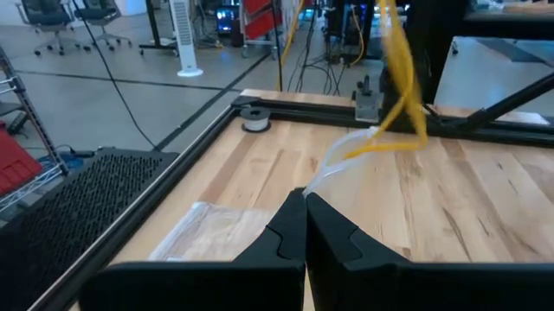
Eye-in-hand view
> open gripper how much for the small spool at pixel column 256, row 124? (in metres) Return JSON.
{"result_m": 0.051}
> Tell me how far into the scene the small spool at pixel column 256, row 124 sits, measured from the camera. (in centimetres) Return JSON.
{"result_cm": 61.5}
